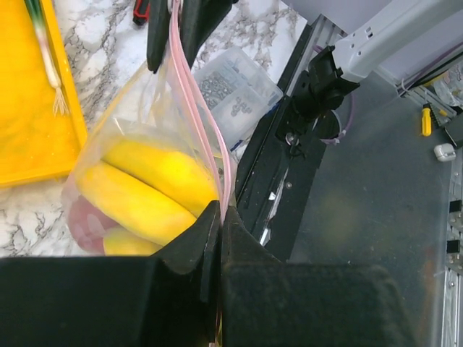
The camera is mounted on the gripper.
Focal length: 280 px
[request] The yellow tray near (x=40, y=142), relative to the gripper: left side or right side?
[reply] Relative to the gripper, the yellow tray near (x=40, y=142) is on the left.
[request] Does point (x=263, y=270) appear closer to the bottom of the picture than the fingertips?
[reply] Yes.
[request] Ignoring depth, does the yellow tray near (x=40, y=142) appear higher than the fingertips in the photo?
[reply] Yes.
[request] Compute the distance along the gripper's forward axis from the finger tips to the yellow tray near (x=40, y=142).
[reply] The approach-axis offset between the TCP and the yellow tray near (x=40, y=142) is 20.9 centimeters.
